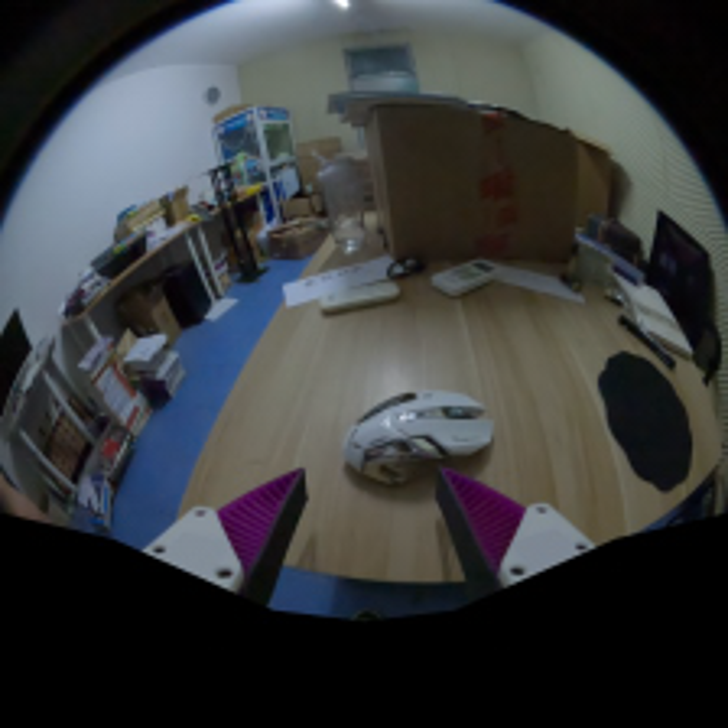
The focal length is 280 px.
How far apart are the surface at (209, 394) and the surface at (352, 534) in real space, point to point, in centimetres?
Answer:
Looks like 143.3 centimetres.
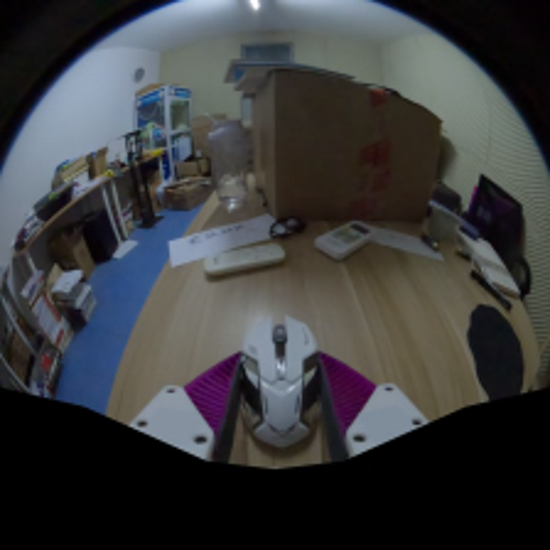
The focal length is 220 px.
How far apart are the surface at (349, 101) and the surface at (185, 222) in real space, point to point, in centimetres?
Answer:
Looks like 216.4 centimetres.
